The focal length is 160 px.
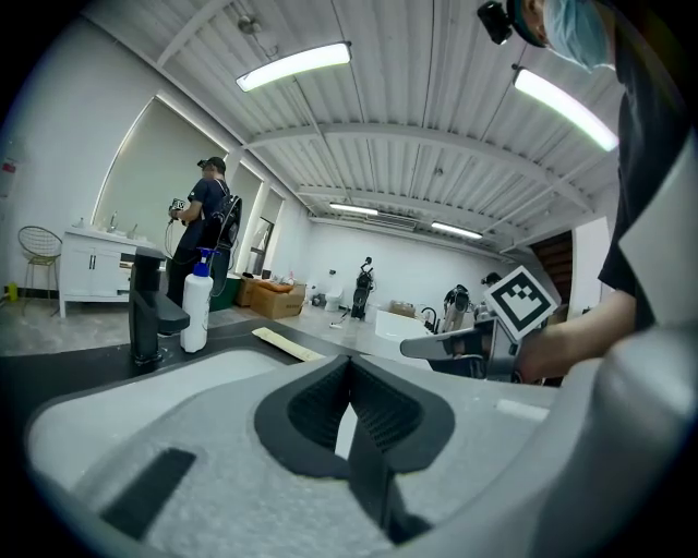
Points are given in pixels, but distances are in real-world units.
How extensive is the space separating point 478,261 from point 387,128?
4.140 meters

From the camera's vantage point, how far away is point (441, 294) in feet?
13.345

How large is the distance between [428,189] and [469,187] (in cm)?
77.2

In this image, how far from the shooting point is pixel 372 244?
4.573 meters

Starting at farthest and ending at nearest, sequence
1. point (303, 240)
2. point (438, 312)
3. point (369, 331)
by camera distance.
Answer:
point (303, 240), point (438, 312), point (369, 331)

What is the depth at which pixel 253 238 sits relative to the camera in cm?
324.2

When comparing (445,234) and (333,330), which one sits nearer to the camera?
(333,330)

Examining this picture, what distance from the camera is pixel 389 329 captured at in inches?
62.50

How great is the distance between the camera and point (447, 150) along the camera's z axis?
1779mm

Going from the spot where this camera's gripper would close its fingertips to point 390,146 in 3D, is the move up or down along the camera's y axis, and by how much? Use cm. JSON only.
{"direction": "up", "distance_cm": 198.8}

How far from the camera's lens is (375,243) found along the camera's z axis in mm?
4561

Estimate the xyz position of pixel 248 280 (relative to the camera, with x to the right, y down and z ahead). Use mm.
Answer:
(-1730, 75, 2553)

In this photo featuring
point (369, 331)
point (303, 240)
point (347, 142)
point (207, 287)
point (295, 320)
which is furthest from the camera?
point (303, 240)

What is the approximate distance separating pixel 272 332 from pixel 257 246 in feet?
13.069

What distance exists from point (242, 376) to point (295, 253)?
4.792 metres

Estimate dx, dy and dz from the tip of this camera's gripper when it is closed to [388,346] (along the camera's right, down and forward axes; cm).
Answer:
(31.4, 52.2, 116.6)

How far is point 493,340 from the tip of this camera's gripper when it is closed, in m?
0.135

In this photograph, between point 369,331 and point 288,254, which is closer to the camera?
point 369,331

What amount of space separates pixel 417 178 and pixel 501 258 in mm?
3419

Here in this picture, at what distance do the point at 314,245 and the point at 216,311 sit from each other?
3.323m

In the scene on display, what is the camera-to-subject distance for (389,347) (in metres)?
1.272

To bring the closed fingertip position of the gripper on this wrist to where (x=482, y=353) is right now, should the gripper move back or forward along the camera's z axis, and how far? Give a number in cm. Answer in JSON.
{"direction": "forward", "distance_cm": 3.1}

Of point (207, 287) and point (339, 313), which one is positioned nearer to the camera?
point (207, 287)

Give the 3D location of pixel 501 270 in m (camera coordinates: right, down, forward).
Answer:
(4.351, -0.156, 3.757)

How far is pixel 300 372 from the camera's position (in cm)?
8.1

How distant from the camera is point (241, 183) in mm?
2596

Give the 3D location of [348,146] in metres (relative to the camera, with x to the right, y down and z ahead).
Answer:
(-0.019, -2.080, 2.240)
